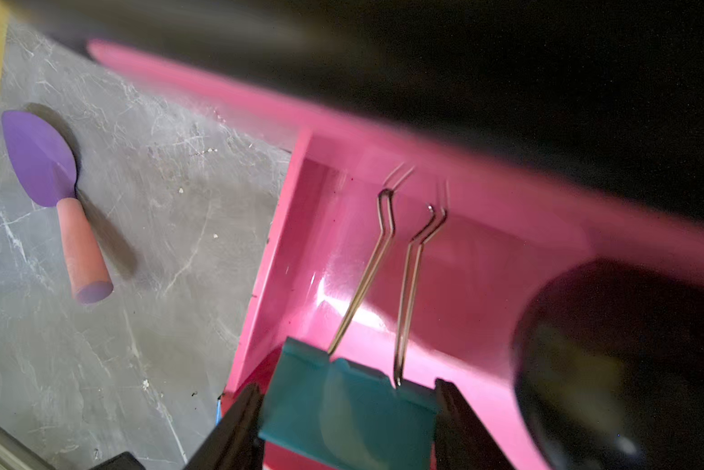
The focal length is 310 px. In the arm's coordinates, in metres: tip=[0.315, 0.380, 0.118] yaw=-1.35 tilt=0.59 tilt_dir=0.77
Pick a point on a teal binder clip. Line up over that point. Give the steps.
Teal binder clip: pixel (342, 397)
Spot straight below the gripper: (345, 398)
Error right in the picture ~ 0.002 m
Error up in the picture ~ 0.006 m
Picture right, in the arm's axes = (cos(yaw), sin(yaw)) = (cos(-1.35), sin(-1.35)) = (0.219, -0.976)
Picture up, in the arm's axes = (-sin(yaw), cos(yaw)) = (0.976, 0.219)
Move = error right * picture right + error up * picture up = 0.002 * (0.219, -0.976) + 0.006 * (0.976, 0.219) = (0.006, -0.001) m
New position = tip + move = (0.315, 0.380) + (0.006, -0.001) = (0.321, 0.379) m
Distance to move = sqrt(0.006**2 + (-0.001)**2) = 0.006 m
Lined up before moving (within 0.02 m)? 0.006 < 0.02, so yes
